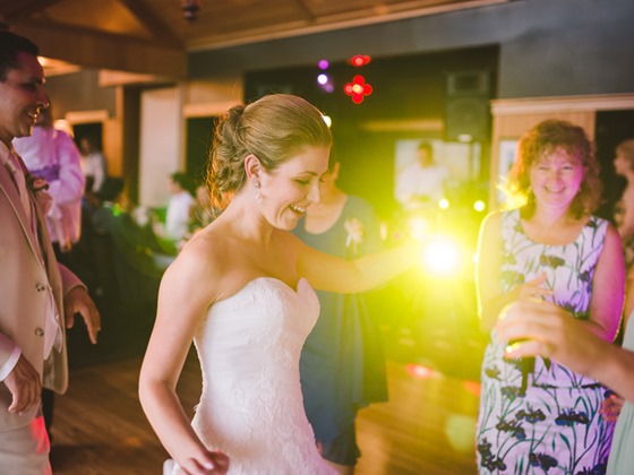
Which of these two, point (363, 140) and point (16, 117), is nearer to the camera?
point (16, 117)

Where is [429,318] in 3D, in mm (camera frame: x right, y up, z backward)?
(1127, -811, -6180)

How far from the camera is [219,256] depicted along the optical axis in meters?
1.44

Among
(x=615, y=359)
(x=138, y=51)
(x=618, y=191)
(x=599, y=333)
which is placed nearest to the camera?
(x=615, y=359)

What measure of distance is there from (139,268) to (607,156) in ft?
14.4

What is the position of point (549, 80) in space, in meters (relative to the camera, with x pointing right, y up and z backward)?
(2.17, 1.47, -5.79)

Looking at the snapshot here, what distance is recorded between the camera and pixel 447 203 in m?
6.99

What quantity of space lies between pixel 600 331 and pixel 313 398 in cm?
128

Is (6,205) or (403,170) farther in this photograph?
(403,170)

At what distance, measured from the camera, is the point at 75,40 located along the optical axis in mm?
8224

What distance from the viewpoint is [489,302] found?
2.14 meters

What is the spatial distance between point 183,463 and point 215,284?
0.39m

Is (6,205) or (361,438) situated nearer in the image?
(6,205)

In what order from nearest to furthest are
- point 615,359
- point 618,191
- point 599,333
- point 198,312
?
1. point 615,359
2. point 198,312
3. point 599,333
4. point 618,191

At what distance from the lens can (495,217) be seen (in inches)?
92.9

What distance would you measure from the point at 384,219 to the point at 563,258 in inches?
287

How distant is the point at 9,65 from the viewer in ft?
5.89

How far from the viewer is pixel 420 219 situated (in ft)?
6.61

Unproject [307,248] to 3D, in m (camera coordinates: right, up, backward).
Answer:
(-0.03, -0.03, -1.89)

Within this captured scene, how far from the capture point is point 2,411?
1639 mm

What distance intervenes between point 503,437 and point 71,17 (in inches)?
339

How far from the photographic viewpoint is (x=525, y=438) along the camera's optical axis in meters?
2.10

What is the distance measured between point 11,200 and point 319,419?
1.69 meters
